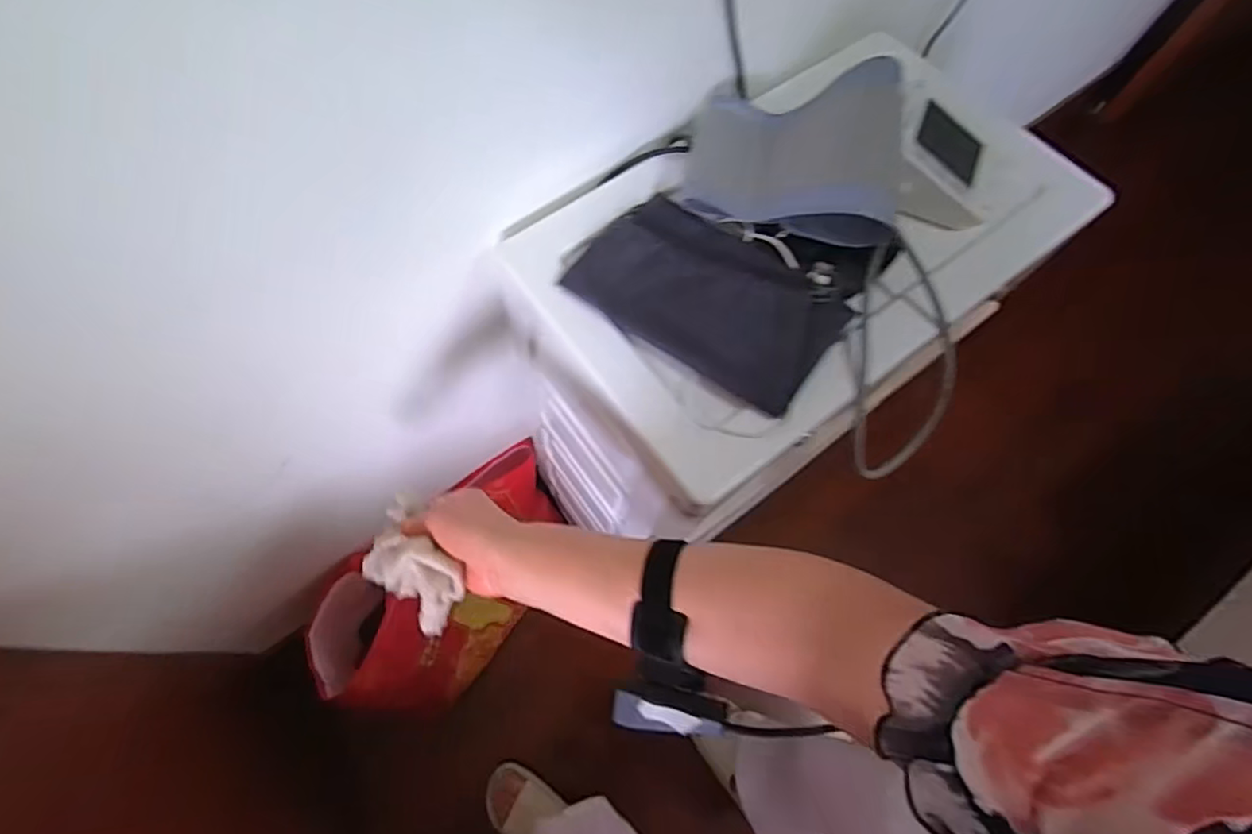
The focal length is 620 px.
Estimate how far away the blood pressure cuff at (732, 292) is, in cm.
54.3
